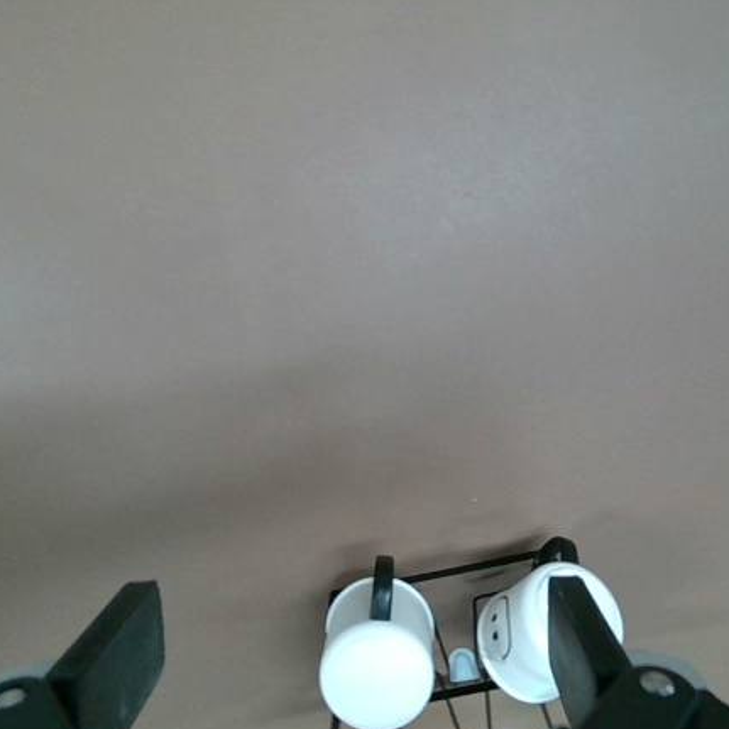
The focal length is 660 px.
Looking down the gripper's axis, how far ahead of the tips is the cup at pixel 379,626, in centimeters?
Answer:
31.9
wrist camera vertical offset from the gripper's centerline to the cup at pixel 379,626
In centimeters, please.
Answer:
down 19.1
